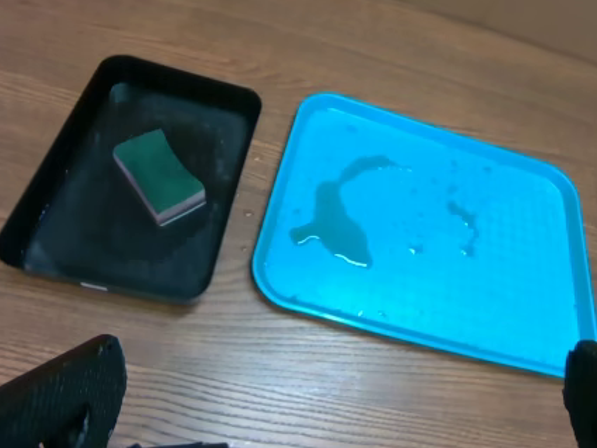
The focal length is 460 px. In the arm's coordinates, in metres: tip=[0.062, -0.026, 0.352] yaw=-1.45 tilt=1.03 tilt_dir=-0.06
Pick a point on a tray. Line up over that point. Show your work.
Tray: pixel (83, 238)
Where the gripper would land: (221, 443)
Gap right in the picture ≈ -0.159 m
Gap up in the picture ≈ 0.174 m
Picture right, in the arm's axes = (cos(yaw), sin(yaw)) = (cos(-1.45), sin(-1.45)) = (0.121, -0.993)
Picture up, in the arm's axes = (-sin(yaw), cos(yaw)) = (0.993, 0.121)
Move = gap right × picture right + gap up × picture up = -0.159 × (0.121, -0.993) + 0.174 × (0.993, 0.121) = (0.154, 0.179) m
Target = tip + move = (0.062, -0.026) + (0.154, 0.179) = (0.216, 0.153) m
Length of the move = √(0.154² + 0.179²) = 0.236 m
Lined up already (within 0.02 m)? 0.236 ≥ 0.02, so no
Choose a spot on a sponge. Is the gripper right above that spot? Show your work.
Sponge: pixel (170, 190)
Where the gripper would land: (221, 443)
Gap right in the picture ≈ -0.087 m
Gap up in the picture ≈ 0.227 m
Picture right, in the arm's axes = (cos(yaw), sin(yaw)) = (cos(-1.45), sin(-1.45)) = (0.121, -0.993)
Picture up, in the arm's axes = (-sin(yaw), cos(yaw)) = (0.993, 0.121)
Move = gap right × picture right + gap up × picture up = -0.087 × (0.121, -0.993) + 0.227 × (0.993, 0.121) = (0.215, 0.114) m
Target = tip + move = (0.062, -0.026) + (0.215, 0.114) = (0.277, 0.088) m
Length of the move = √(0.215² + 0.114²) = 0.243 m
Lined up (within 0.02 m)? 0.243 ≥ 0.02, so no
